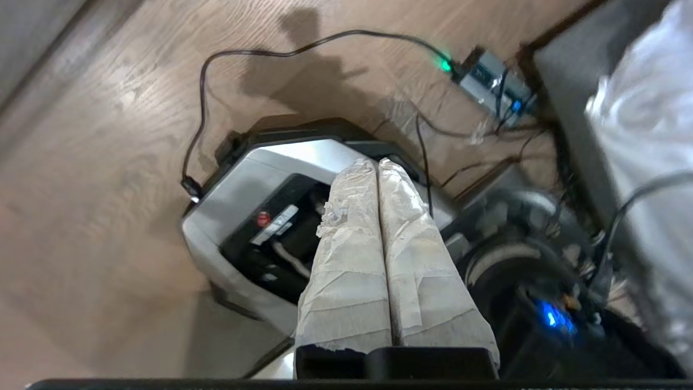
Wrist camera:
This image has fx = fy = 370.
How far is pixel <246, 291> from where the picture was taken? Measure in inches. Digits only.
33.8
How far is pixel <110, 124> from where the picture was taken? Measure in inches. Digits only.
33.1
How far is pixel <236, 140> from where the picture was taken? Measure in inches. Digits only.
35.2
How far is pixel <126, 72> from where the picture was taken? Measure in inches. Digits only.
31.0
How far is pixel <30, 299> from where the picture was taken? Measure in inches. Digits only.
41.9
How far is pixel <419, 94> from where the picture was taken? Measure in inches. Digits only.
36.5
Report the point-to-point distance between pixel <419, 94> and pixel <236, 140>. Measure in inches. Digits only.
18.6
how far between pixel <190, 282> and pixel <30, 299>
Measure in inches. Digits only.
18.2
